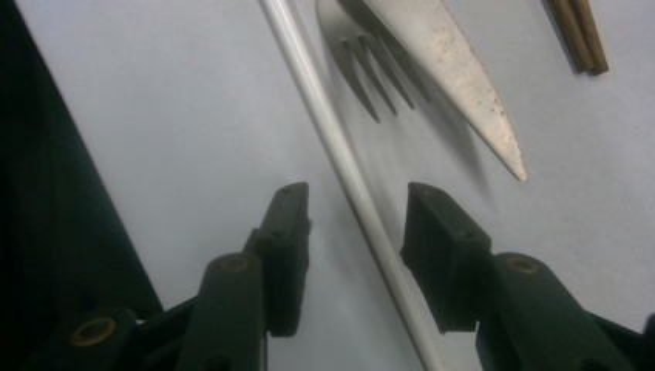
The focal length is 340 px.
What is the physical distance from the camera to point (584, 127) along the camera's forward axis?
0.406 ft

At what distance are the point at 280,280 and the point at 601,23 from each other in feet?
0.479

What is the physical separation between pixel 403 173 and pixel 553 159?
0.056 m

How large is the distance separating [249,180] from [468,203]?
0.081 m

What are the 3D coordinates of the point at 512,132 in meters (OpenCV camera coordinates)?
(0.059, -0.017, 0.107)

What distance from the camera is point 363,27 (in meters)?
0.117

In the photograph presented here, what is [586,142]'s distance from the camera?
124mm

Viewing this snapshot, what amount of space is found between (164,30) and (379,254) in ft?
0.371

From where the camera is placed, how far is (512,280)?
0.208ft

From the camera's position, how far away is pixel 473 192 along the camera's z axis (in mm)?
124

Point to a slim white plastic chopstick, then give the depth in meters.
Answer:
[351,181], 0.123 meters

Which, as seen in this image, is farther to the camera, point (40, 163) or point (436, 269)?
point (40, 163)

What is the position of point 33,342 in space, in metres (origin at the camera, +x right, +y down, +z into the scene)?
(-0.156, 0.083, 0.177)

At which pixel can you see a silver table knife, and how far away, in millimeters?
(454,70), 108 millimeters

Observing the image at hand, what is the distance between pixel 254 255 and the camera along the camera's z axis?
0.070 meters

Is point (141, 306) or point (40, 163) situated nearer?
point (40, 163)

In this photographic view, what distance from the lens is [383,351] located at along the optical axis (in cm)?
12.6

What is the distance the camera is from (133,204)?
4.85 inches

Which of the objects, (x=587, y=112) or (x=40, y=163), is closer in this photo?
(x=587, y=112)

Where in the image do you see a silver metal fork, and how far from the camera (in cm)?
(363, 62), 11.8 cm
